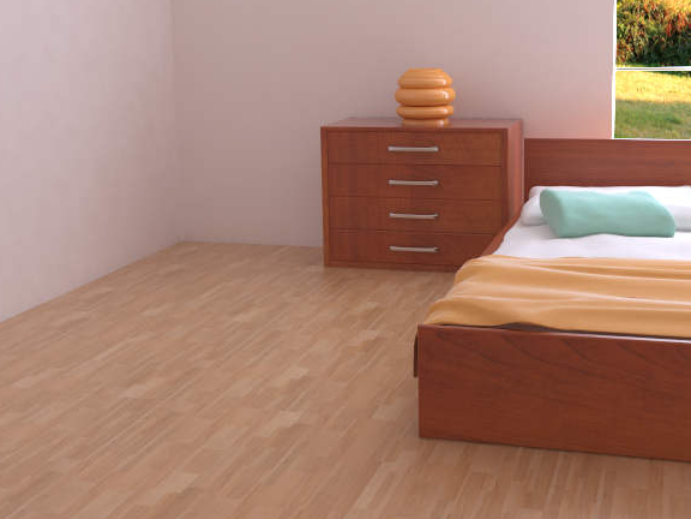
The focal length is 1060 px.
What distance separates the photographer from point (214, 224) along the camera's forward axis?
5.27 metres

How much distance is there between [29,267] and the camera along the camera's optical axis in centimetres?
409

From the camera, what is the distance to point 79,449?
2.74 metres

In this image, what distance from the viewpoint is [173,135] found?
5194 mm

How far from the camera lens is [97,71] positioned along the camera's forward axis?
14.7ft

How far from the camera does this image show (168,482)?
8.32 feet

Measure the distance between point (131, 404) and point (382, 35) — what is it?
240cm

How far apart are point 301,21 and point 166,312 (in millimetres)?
1659

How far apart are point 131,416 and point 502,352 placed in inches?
41.2

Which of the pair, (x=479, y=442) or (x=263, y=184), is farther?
(x=263, y=184)

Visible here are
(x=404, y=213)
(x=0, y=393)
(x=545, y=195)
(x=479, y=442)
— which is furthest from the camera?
(x=404, y=213)

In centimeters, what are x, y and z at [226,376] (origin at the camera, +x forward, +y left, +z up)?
(327, 36, -36)

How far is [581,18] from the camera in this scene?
4542 millimetres

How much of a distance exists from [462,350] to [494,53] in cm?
234

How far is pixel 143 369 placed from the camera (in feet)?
11.0

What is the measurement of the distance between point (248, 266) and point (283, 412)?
1851 mm

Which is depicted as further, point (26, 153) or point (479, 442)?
point (26, 153)

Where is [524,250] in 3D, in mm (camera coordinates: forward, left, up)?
(3445, -581, 30)

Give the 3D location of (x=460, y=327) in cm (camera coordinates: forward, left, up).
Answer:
(268, -29, -17)

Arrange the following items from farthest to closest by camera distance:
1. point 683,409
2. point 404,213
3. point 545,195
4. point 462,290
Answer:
1. point 404,213
2. point 545,195
3. point 462,290
4. point 683,409

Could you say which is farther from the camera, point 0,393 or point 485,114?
point 485,114

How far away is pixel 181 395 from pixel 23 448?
51 cm

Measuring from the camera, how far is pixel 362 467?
8.49ft
